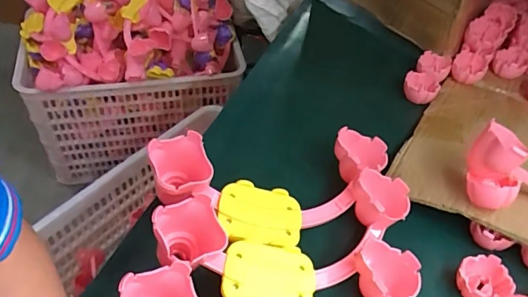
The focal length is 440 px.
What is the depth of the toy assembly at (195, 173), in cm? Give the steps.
Opposite edges: (150, 166), (386, 161)
Real size ≈ 24.1 cm
Size in the image = sqrt((386 - 150)^2 + (166 - 161)^2) = 236 px
Depth = focal length * real size / size in the image = 440 * 24.1 / 236 = 44.9 cm
